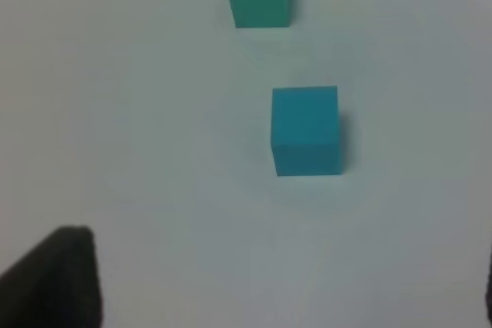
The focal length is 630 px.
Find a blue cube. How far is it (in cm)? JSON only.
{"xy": [304, 114], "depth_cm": 35.6}
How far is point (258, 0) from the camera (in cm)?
43.0
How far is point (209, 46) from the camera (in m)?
0.45
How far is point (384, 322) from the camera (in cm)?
32.3
